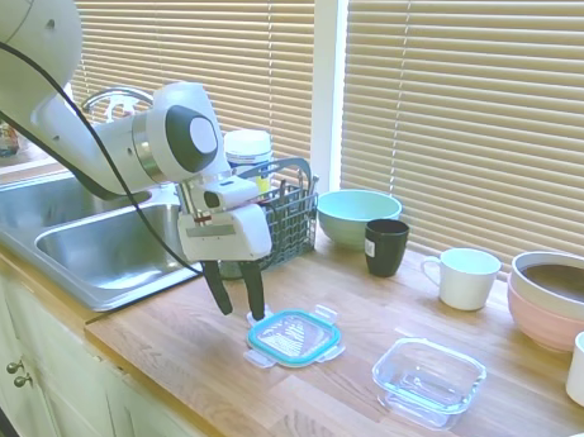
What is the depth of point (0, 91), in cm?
44.6
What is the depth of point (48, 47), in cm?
40.8
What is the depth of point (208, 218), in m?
0.724
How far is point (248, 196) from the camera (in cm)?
68.5
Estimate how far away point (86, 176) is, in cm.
63.0
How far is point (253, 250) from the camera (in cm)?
68.1
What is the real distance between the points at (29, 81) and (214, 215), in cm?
30.8
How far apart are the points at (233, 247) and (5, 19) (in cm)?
39.2
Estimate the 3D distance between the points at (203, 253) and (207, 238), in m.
0.036
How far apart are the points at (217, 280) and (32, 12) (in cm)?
47.5
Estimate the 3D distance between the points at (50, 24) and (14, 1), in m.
0.030
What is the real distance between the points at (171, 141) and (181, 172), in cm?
4.3
